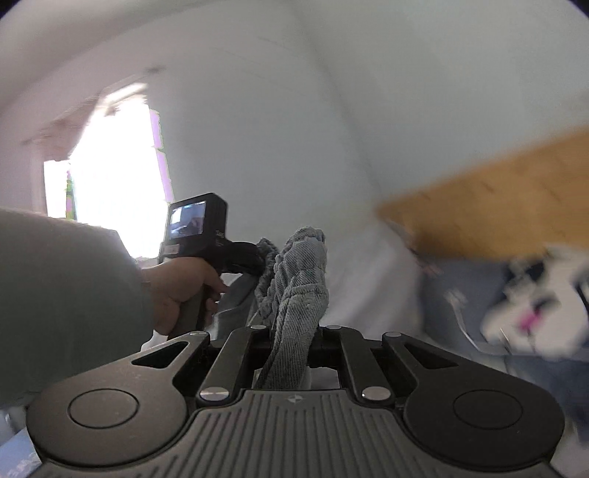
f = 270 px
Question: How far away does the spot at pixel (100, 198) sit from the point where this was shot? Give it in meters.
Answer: 1.33 m, roughly.

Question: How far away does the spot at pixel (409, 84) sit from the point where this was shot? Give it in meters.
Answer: 0.86 m, roughly.

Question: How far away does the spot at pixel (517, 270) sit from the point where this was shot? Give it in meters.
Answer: 0.49 m, roughly.

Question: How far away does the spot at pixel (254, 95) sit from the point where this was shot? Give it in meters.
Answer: 1.38 m, roughly.

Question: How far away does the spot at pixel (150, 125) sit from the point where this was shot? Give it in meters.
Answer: 1.31 m, roughly.

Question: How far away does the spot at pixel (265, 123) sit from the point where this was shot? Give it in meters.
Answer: 1.38 m, roughly.

